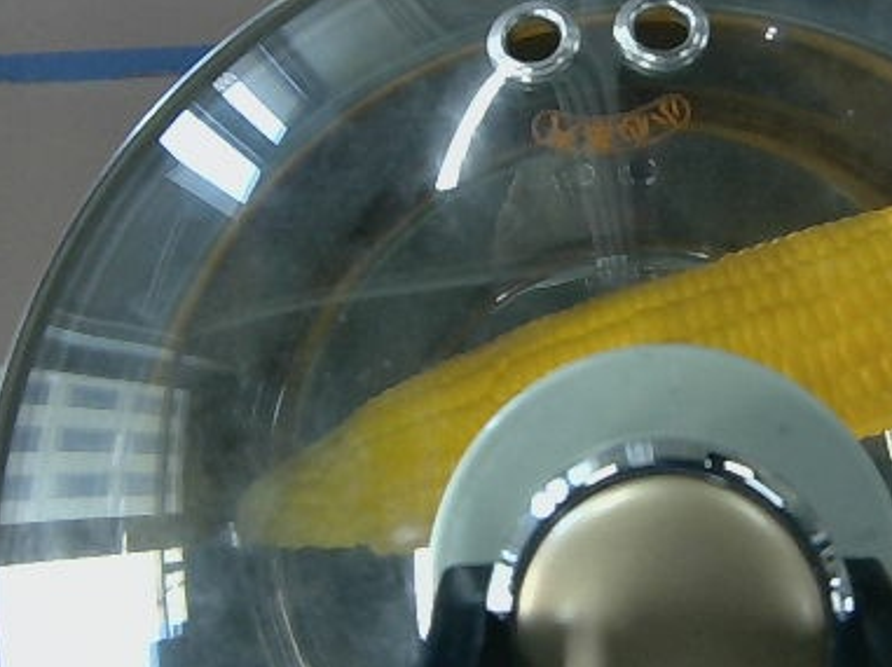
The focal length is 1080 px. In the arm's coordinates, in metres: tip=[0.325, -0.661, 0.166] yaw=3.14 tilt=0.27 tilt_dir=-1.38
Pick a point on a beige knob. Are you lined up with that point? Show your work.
Beige knob: pixel (666, 607)
Spot straight below the gripper: (661, 621)
Error right in the picture ~ 0.000 m
Error up in the picture ~ 0.007 m
Picture right, in the arm's axes = (cos(yaw), sin(yaw)) = (cos(3.14), sin(3.14)) = (-1.000, 0.002)
Picture up, in the arm's axes = (-sin(yaw), cos(yaw)) = (-0.002, -1.000)
Move = error right * picture right + error up * picture up = 0.000 * (-1.000, 0.002) + 0.007 * (-0.002, -1.000) = (0.000, -0.007) m
New position = tip + move = (0.325, -0.661) + (0.000, -0.007) = (0.325, -0.668) m
Distance to move = sqrt(0.000**2 + (-0.007)**2) = 0.007 m
Lined up (within 0.02 m)? 0.007 < 0.02, so yes
